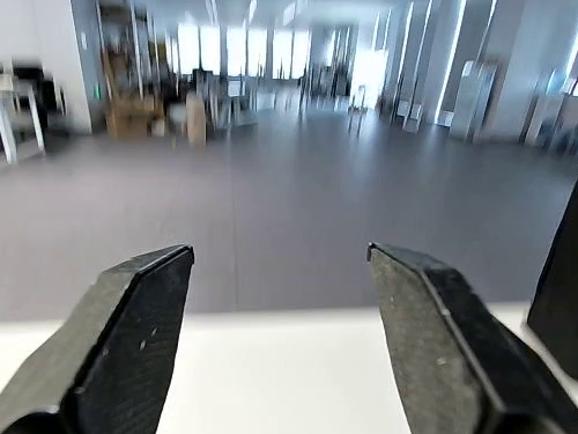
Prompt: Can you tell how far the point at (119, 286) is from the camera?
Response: Close to 6.8 cm.

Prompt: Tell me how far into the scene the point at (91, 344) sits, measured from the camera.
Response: 5.6 cm or so.

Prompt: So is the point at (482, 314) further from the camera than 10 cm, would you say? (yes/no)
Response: no

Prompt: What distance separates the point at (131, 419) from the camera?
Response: The camera is 6.2 cm from the point at (131, 419).

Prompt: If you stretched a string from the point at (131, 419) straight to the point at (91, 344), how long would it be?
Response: approx 1.8 cm

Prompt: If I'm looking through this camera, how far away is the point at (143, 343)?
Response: Depth: 6.8 cm.

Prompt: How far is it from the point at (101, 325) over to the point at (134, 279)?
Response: Around 1.2 cm.

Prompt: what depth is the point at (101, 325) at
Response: That's 5.9 cm.

